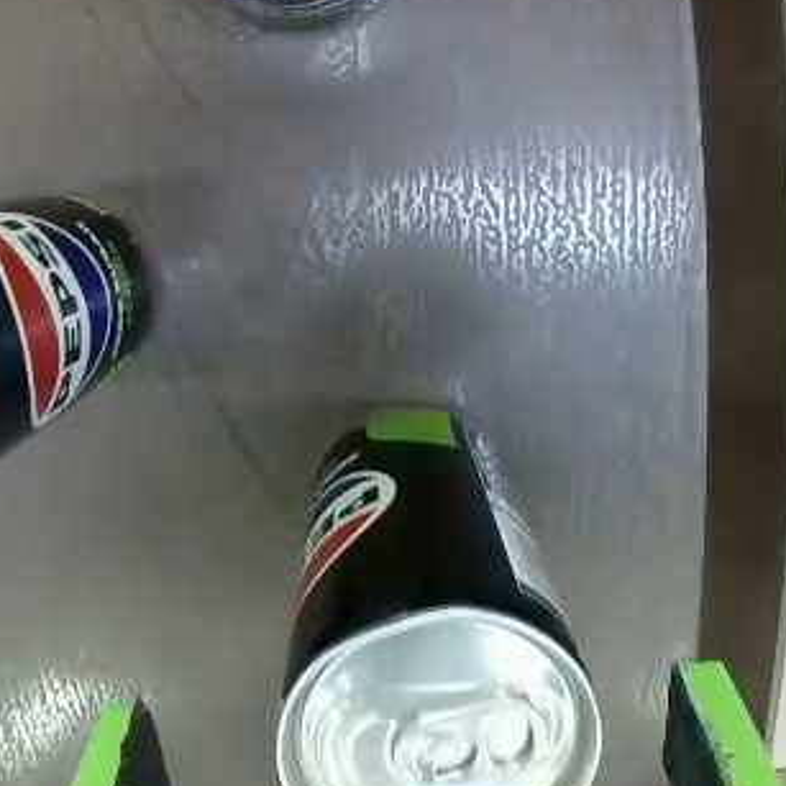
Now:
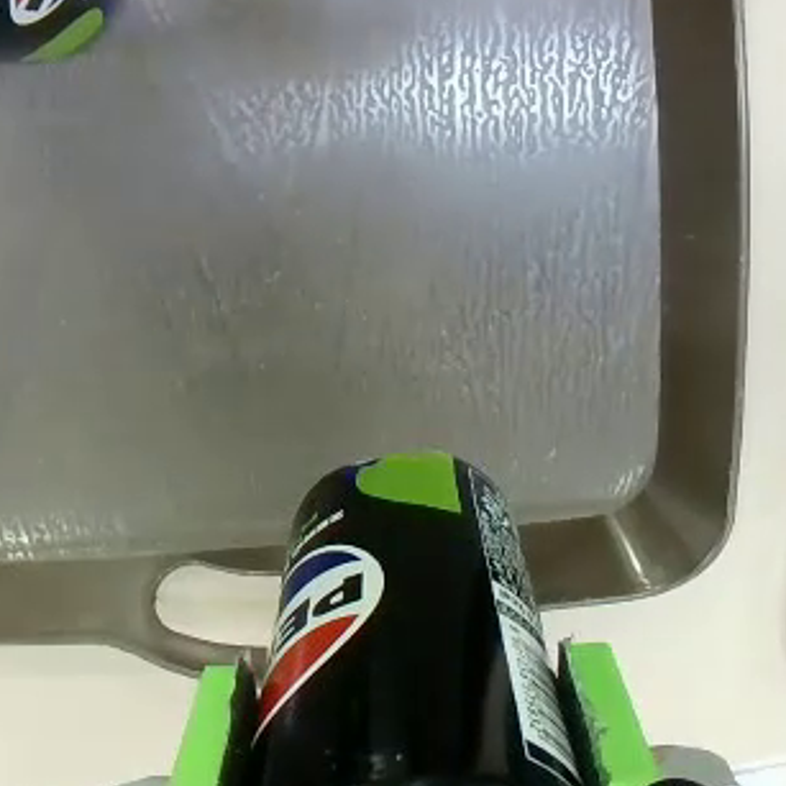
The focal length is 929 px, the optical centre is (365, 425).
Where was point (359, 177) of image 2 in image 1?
hidden
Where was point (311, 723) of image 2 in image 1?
on the gripper
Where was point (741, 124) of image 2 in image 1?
out of view
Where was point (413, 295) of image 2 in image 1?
hidden
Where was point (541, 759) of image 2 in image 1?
on the gripper
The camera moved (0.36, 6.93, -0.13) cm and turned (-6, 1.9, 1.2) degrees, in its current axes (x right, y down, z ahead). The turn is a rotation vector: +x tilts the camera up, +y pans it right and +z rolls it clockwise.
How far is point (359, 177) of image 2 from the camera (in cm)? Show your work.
Match in image 1: hidden, so can't triangulate
Depth by eye ~ 25.9 cm
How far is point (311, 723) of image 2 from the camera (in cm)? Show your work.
Match in image 1: it moves with the camera, so can't triangulate
Depth by eye ~ 12.6 cm
